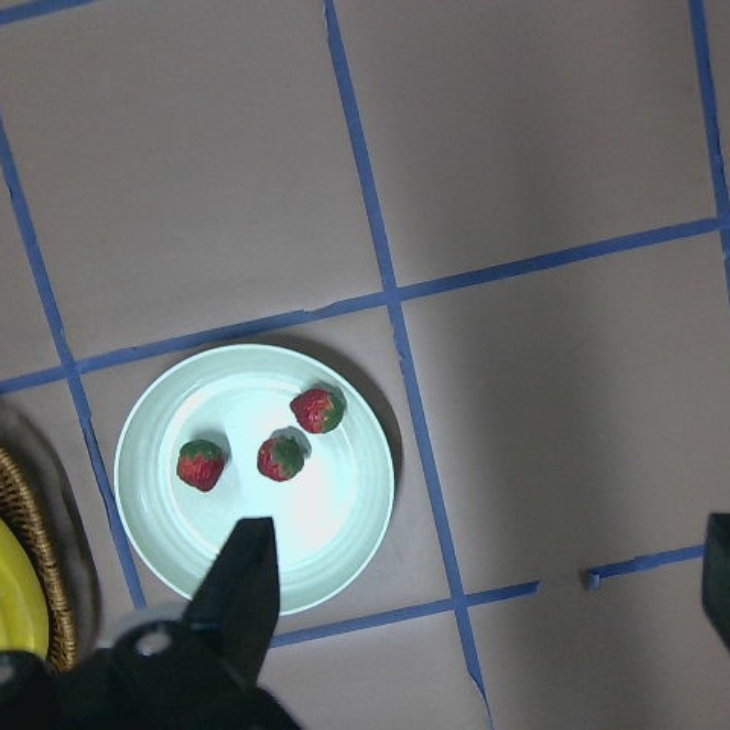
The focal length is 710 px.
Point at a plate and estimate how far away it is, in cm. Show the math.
Position in the image: (228, 396)
Endpoints: (116, 451), (393, 500)
Span in the image = √((393 - 116)² + (500 - 451)²) = 281 px
Actual span ≈ 19.9 cm
Depth = focal length × actual span / span in the image = 710 × 19.9 / 281 = 50.3 cm
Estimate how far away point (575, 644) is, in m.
0.548
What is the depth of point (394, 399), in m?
0.517
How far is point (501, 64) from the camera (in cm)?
47.9
